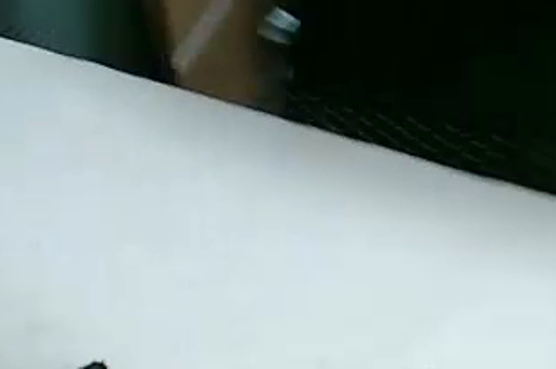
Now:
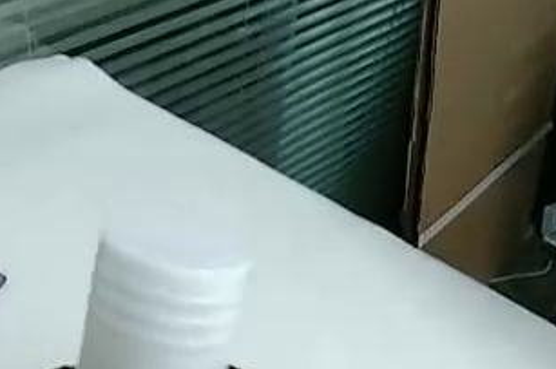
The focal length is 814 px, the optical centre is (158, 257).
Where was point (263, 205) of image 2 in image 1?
out of view
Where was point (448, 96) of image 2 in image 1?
out of view
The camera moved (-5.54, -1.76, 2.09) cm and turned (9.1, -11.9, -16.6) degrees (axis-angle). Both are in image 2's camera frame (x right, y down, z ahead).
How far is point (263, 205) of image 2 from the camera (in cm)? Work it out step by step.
In image 1: out of view, so can't triangulate
Depth ≈ 60.3 cm
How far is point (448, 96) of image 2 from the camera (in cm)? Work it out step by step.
In image 1: out of view, so can't triangulate
Depth ≈ 114.9 cm
